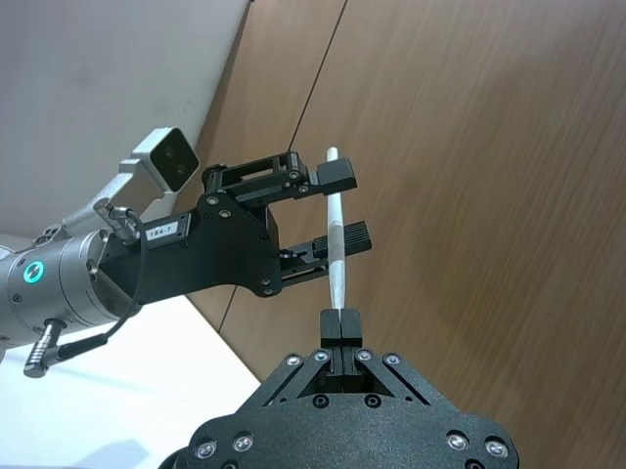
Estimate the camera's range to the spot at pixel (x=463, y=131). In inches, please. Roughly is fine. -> approximately 17 in
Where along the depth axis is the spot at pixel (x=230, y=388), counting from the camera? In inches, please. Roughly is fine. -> approximately 22 in
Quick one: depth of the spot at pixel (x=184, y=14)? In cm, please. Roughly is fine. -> approximately 82 cm
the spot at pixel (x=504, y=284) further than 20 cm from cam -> yes
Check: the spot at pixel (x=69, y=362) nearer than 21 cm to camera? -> no
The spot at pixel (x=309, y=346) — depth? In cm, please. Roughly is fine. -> approximately 56 cm
